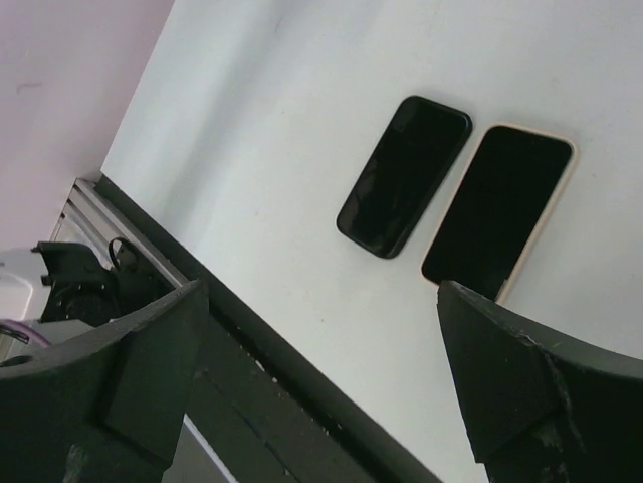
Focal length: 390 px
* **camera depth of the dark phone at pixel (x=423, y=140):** 36.6 cm
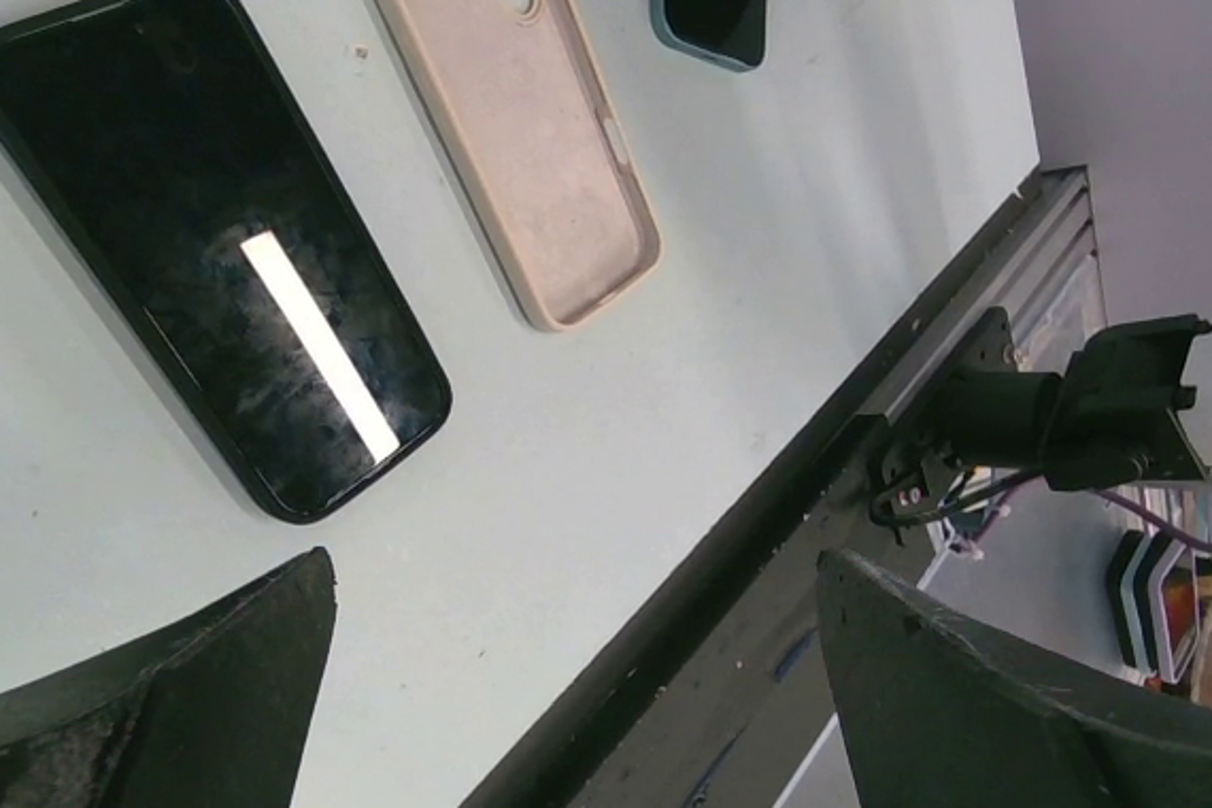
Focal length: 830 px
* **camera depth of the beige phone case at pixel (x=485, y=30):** 29.9 cm
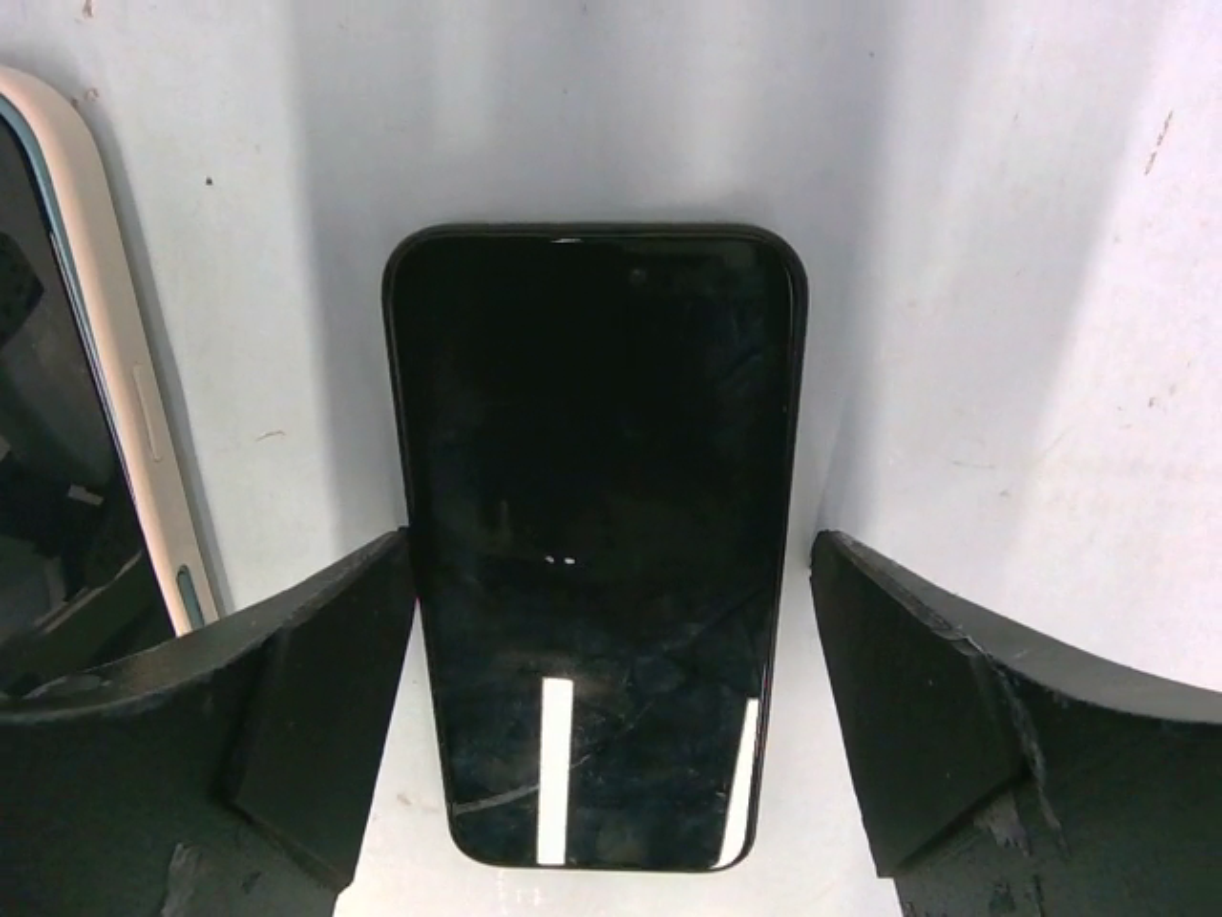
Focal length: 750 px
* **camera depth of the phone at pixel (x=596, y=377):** 13.1 cm
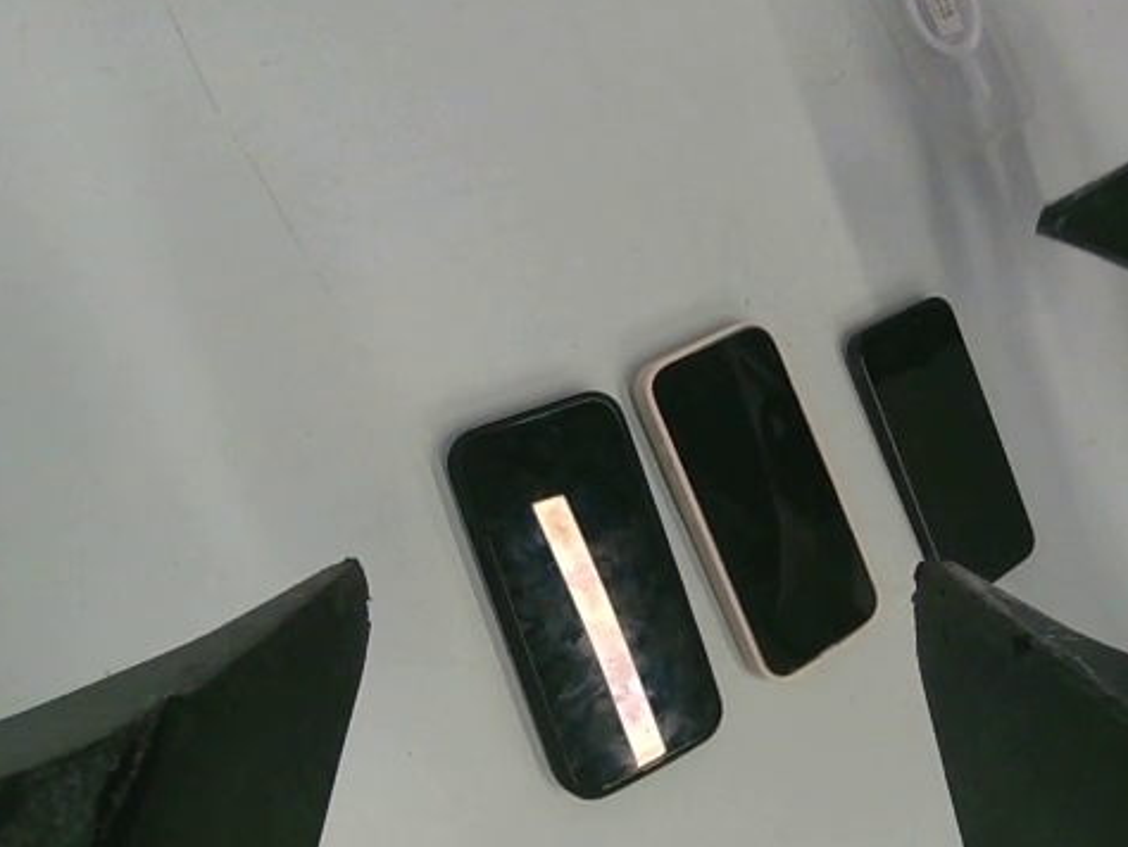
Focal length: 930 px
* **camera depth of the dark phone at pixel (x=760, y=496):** 40.6 cm
